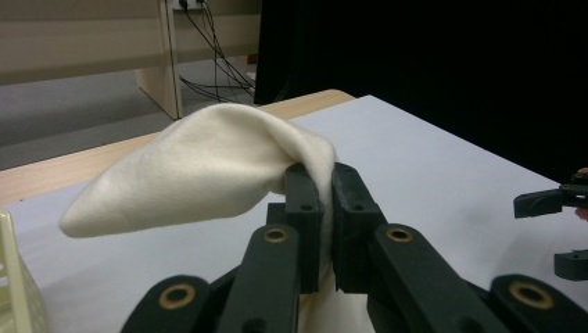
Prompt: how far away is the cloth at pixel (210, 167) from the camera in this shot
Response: 0.110m or so.

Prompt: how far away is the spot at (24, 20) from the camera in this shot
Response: 1.166m or so.

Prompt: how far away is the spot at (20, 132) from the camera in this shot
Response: 1.541m or so.

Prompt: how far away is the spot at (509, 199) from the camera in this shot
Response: 0.416m or so.

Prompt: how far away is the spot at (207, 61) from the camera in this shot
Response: 2.482m or so.

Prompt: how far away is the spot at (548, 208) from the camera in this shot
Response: 0.288m or so.

